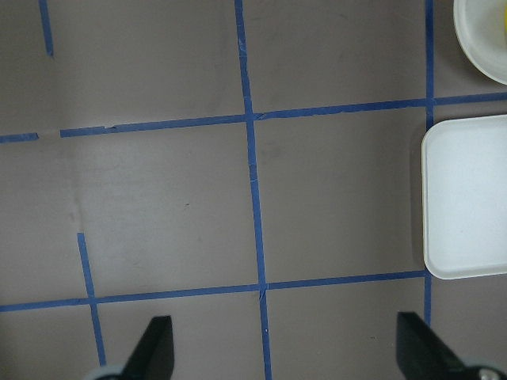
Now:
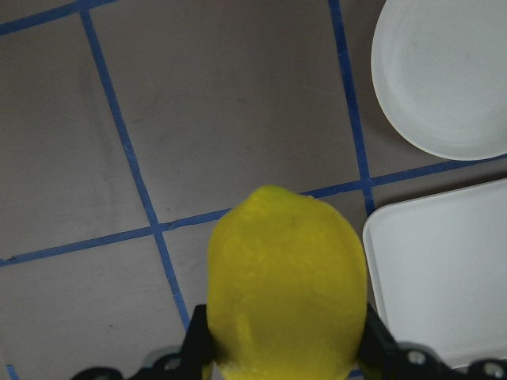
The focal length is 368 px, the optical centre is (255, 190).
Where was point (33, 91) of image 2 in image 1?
out of view
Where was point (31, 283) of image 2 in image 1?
[125, 154]
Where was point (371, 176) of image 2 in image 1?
[434, 96]
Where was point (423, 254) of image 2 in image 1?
[466, 170]
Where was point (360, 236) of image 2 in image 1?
[419, 145]
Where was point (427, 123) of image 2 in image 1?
[485, 57]
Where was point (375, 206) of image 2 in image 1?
[433, 122]
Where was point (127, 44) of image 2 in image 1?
out of view
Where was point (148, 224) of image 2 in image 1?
[243, 112]
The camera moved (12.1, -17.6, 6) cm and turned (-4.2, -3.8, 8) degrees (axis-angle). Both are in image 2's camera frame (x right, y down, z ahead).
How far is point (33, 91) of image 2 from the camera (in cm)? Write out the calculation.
Match in image 1: out of view, so can't triangulate
Depth by eye ≈ 38.1 cm
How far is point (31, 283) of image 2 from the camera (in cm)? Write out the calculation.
Match in image 1: (125, 154)
Lens distortion: small
Without the rotation = (125, 154) rotated by (4.2, 3.8, -8) degrees = (145, 144)
Disparity in y = 144 - 283 = -139 px
Pixels from centre = 144 - 190 = -46 px
Depth = (focal length * move down - pixels from centre * move ahead) / disparity = (368 * (-17.6) - (-46) * 6) / (-139) = (-6476.8 - (-276)) / (-139) = -6200.8 / (-139) = 44.6 cm
